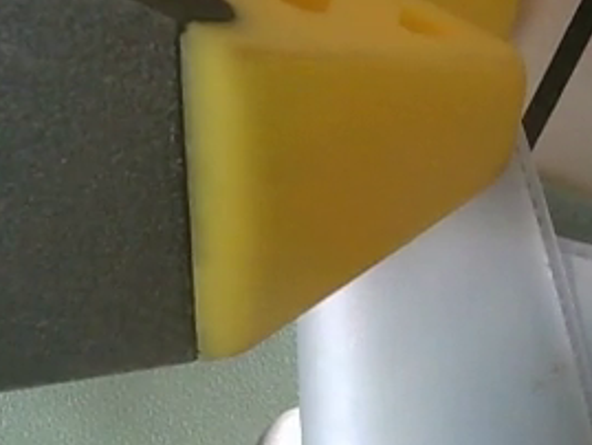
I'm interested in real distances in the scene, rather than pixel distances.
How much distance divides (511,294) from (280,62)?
56mm

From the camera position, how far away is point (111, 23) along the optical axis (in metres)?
0.064

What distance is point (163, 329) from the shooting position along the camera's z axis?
0.081 m

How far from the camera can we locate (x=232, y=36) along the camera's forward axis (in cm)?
6.5

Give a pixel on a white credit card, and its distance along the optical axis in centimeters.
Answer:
(425, 349), 11.5 centimeters

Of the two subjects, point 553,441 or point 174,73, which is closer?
point 174,73

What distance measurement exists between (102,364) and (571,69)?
0.222 ft

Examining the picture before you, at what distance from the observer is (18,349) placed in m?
0.084

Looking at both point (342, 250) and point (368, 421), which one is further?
point (368, 421)

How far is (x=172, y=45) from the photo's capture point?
0.064 m

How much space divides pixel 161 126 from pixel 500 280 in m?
0.057

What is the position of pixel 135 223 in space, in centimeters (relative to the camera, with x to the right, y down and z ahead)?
(-1.3, 0.0, 7.4)

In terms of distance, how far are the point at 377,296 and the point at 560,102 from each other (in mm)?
35

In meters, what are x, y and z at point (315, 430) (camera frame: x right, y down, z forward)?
(0.003, 0.030, 0.125)

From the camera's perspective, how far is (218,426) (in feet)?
0.522

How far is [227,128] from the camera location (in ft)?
0.222

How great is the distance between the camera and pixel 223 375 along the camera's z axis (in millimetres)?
157
